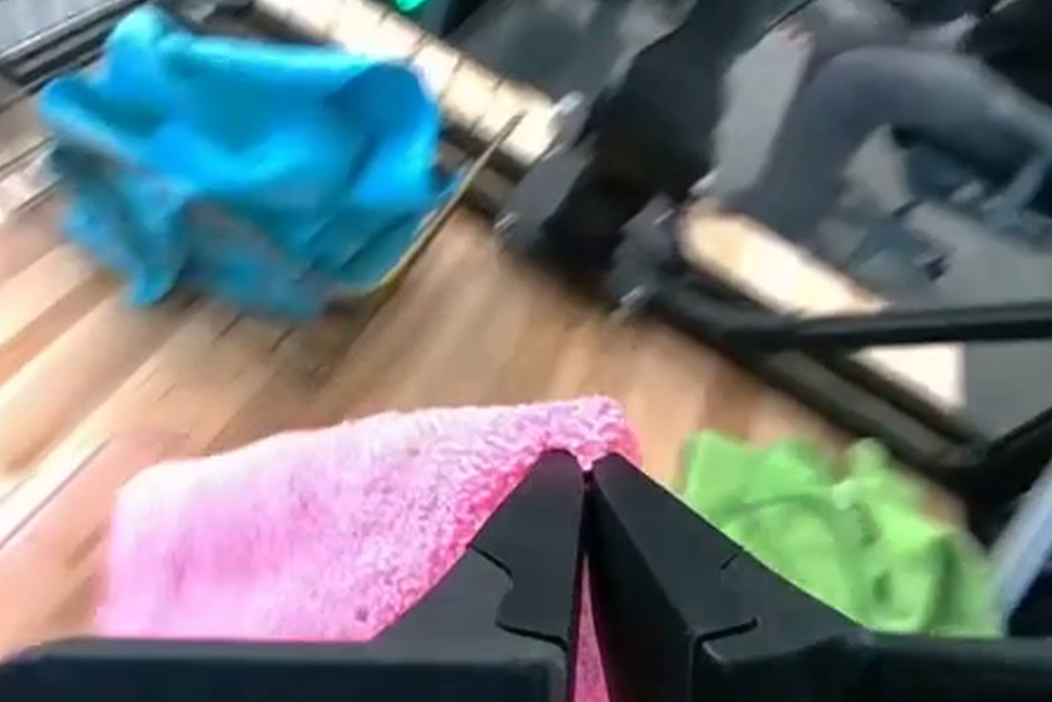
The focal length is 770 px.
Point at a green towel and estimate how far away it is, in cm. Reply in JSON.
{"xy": [840, 533], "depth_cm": 48.3}
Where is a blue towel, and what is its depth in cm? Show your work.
Pixel: (242, 154)
Edges: (211, 292), (266, 43)
Apparent span = √((266 - 211)² + (292 - 43)²) = 255 px
Real span ≈ 14.3 cm
Distance from the camera = focal length · real span / apparent span = 770 · 14.3 / 255 = 43.2 cm
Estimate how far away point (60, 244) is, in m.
0.444
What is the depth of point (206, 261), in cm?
43.2
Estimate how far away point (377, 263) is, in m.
0.460
